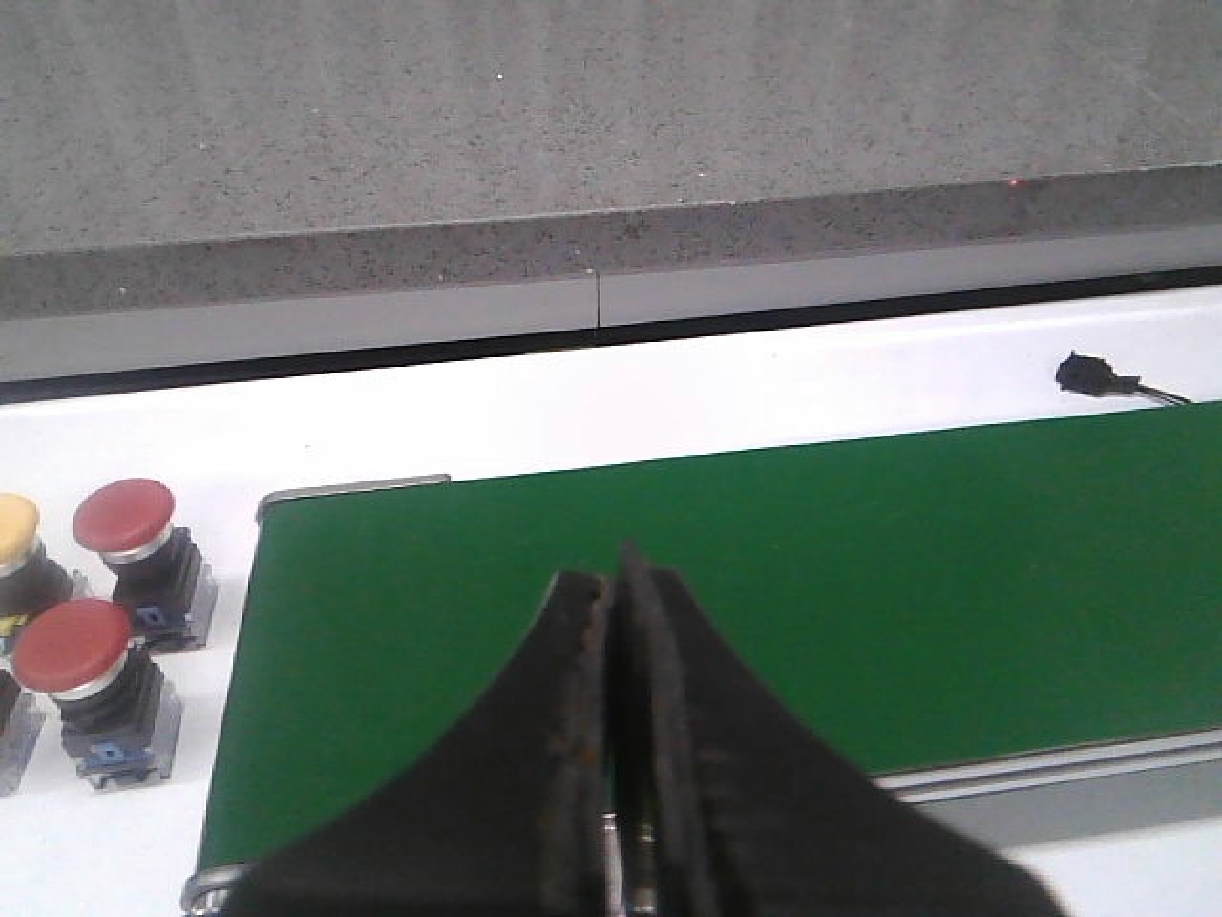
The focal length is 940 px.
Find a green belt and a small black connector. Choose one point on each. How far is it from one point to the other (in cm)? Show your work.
Green belt: at (879, 575), depth ≈ 36.1 cm
Small black connector: at (1089, 373), depth ≈ 53.9 cm
Difference in the image plane ≈ 18.9 cm
Depth difference = 53.9 − 36.1 = 17.8 cm
Straight-line distance = √(difference in the image plane² + depth difference²) = √(18.9² + 17.8²) = 26.0 cm
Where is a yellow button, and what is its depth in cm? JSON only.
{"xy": [12, 530], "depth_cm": 37.5}
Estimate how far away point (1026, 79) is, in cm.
62.6
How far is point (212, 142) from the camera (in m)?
0.569
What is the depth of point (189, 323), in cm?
53.0
